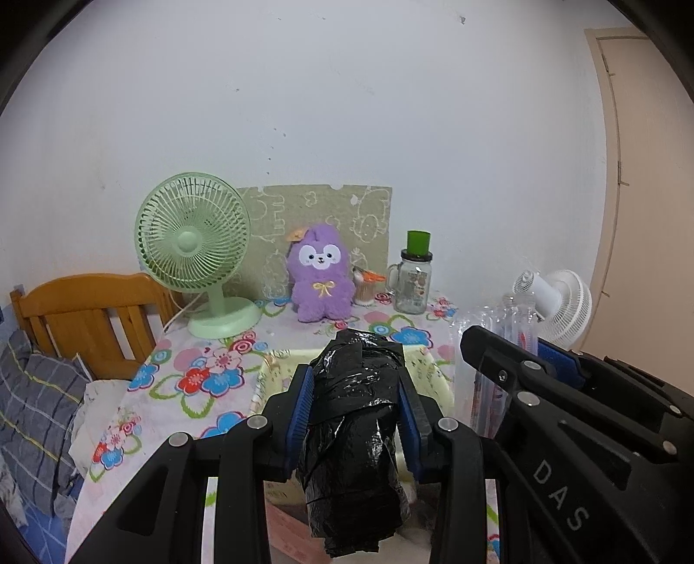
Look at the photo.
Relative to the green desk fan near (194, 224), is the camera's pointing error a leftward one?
no
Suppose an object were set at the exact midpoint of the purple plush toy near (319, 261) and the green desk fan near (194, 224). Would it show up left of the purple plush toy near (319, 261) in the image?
yes
